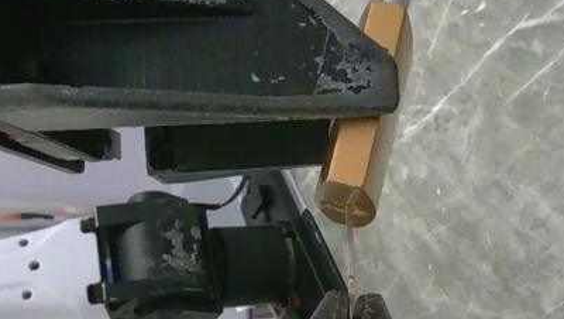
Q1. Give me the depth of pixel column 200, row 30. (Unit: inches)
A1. Maybe 5.5 inches.

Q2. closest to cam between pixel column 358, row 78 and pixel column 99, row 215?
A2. That's pixel column 358, row 78.

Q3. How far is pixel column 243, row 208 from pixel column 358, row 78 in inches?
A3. Roughly 17.7 inches in a straight line.

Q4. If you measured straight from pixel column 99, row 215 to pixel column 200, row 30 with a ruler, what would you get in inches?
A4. 12.0 inches or so.

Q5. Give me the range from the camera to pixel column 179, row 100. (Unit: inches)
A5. 5.1 inches.

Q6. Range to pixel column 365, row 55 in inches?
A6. It's 5.3 inches away.

